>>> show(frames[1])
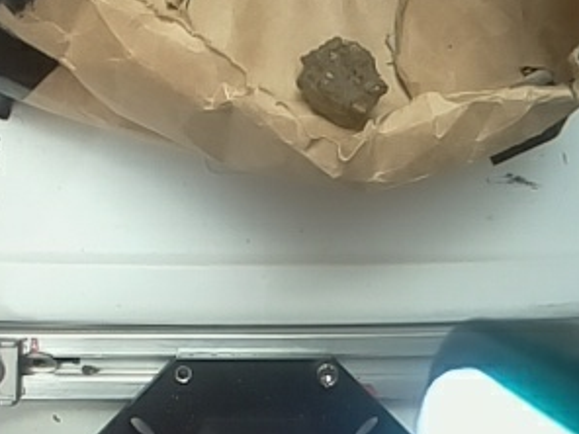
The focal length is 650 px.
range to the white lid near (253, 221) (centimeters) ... 29.1
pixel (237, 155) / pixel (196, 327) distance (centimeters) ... 12.5
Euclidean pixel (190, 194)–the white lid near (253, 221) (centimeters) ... 3.0
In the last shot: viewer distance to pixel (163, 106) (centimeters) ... 17.8
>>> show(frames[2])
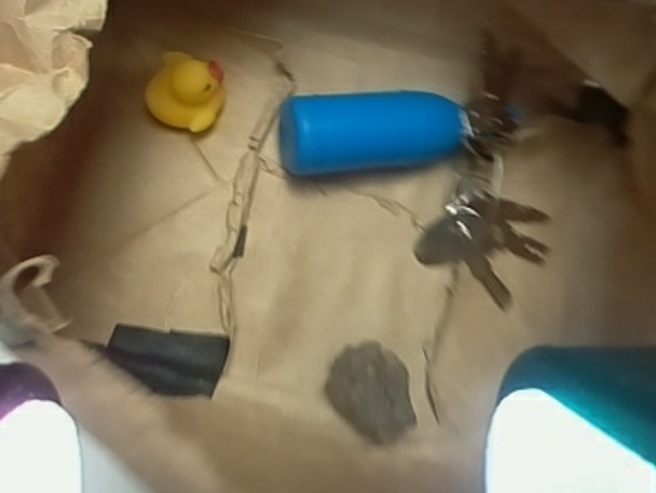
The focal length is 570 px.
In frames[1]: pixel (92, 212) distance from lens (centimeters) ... 27.9
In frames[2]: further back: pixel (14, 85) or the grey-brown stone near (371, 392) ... grey-brown stone near (371, 392)
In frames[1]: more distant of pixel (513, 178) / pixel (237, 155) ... pixel (513, 178)
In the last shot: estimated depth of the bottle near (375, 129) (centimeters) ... 23.5
